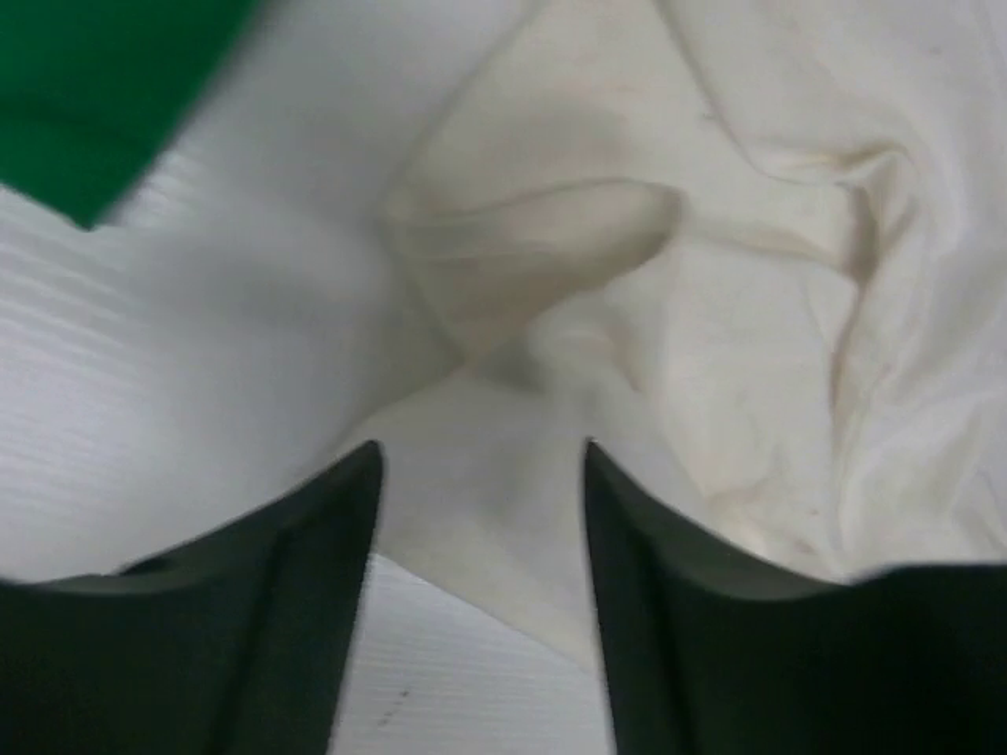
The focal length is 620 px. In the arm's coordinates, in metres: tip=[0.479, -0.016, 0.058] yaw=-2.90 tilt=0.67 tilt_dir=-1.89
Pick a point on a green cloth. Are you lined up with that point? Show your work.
Green cloth: at (103, 77)
Going straight down, the gripper lands at: (428, 396)
Offset right in the picture ≈ -0.068 m
Offset up in the picture ≈ 0.082 m
Picture right, in the arm's axes = (cos(yaw), sin(yaw)) = (cos(-2.90), sin(-2.90)) = (-0.971, -0.239)
Picture up, in the arm's axes = (-sin(yaw), cos(yaw)) = (0.239, -0.971)
Move = offset right * picture right + offset up * picture up = -0.068 * (-0.971, -0.239) + 0.082 * (0.239, -0.971) = (0.086, -0.063) m
Goal = tip + move = (0.479, -0.016) + (0.086, -0.063) = (0.565, -0.079) m
Length of the move = sqrt(0.086^2 + (-0.063)^2) = 0.107 m
Lined up (within 0.02 m)? 0.107 >= 0.02, so no
